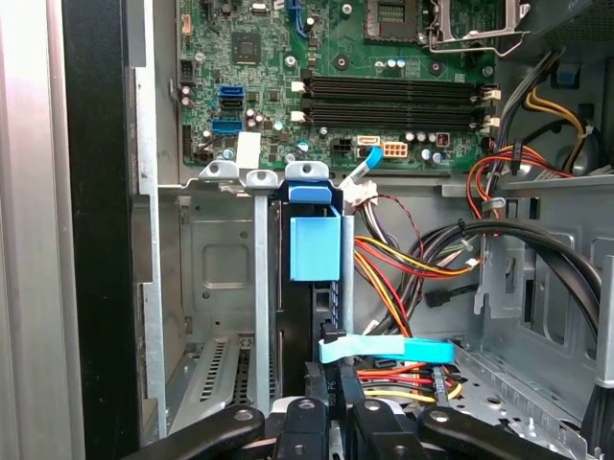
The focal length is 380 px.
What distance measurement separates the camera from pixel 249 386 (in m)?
0.216

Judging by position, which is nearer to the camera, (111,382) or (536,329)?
(111,382)

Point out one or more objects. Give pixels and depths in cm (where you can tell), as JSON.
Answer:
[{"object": "disk", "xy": [316, 241], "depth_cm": 15.4}, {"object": "flat blue cable", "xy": [384, 350]}]

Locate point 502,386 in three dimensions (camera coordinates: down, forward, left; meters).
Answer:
(0.099, 0.245, -0.127)

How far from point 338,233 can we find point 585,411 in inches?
7.61

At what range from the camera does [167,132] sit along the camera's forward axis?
24.9 cm

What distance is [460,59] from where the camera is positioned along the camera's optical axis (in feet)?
0.969

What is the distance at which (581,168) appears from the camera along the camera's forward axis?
321mm

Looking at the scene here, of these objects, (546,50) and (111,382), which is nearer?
(111,382)

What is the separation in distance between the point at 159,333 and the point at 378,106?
226 millimetres

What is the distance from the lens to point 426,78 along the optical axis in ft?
0.964

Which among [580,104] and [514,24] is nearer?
[514,24]

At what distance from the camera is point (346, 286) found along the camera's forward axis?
0.165 metres

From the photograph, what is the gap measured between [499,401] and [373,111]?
216mm

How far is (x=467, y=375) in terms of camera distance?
0.894ft

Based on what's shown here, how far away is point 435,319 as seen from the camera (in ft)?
1.080

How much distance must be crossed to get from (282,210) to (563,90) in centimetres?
30.3

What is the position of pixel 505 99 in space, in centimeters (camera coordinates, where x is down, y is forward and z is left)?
(-11.2, 31.0, -16.3)
